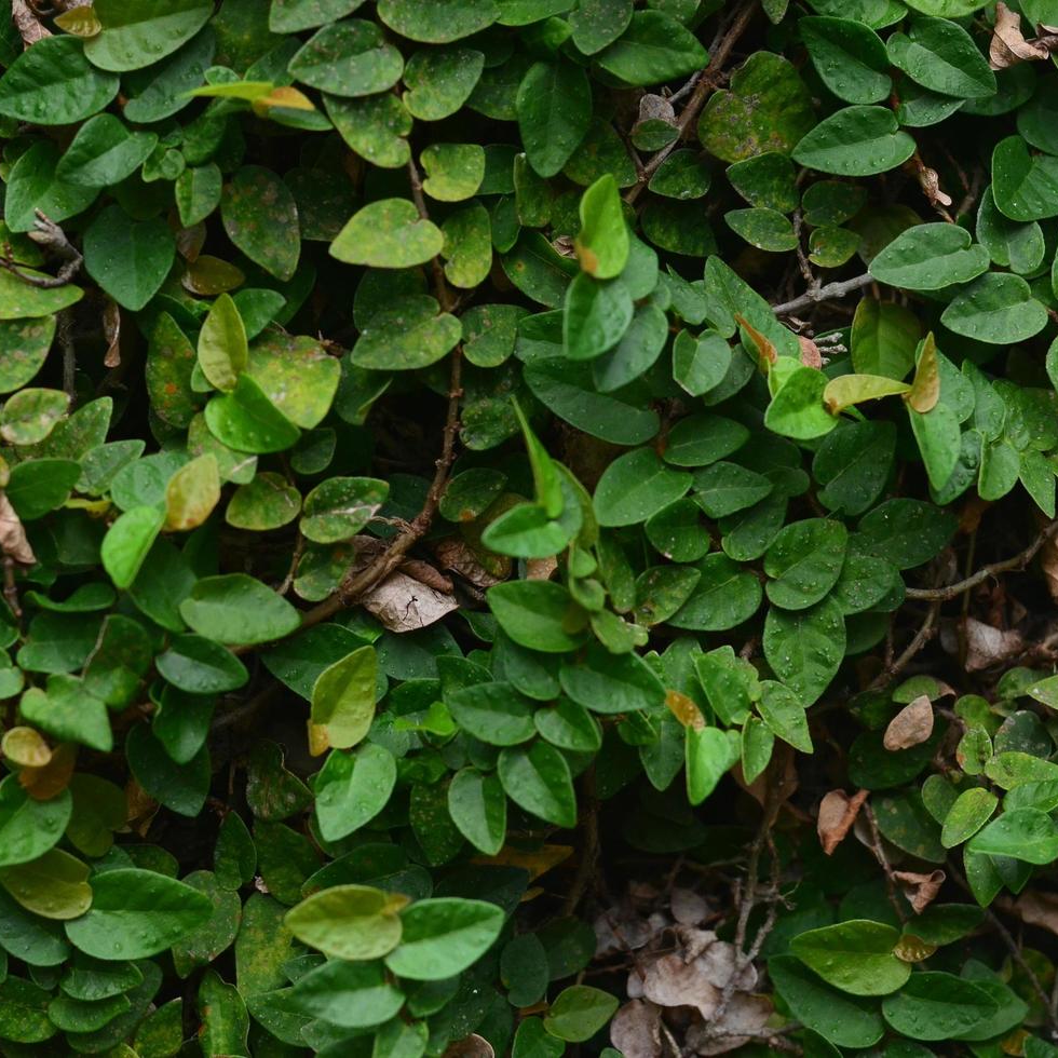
[request] How long is the green leaf at pixel column 136, row 914, as best you can tell, in centimetres? Round it.
[reply] About 4cm.
[request] How much is the width of the dry brown leaf at pixel column 692, row 972, in centimetres? Round it.
[reply] I'd estimate 3cm.
